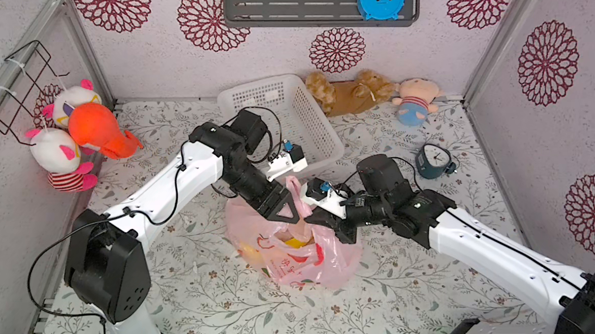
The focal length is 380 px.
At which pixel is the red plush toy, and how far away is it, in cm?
(98, 126), 89.4 cm
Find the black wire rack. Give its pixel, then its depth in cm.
(11, 98), 76.4 cm
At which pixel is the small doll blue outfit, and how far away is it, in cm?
(415, 100), 114.2 cm
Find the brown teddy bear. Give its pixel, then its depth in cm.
(363, 94), 109.1 cm
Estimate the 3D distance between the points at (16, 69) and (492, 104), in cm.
128.6
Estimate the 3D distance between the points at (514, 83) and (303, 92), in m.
0.593
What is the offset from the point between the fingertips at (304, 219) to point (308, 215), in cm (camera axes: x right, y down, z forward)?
0.7, -1.1, -2.1
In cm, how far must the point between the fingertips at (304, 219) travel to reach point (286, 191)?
10.8
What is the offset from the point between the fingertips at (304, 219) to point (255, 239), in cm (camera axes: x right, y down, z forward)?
-10.0, 4.5, 1.2
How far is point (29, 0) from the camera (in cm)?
87.2
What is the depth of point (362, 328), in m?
0.807
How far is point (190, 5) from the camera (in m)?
1.027
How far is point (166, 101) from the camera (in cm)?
124.5
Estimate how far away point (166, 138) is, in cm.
113.6
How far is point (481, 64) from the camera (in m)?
1.164
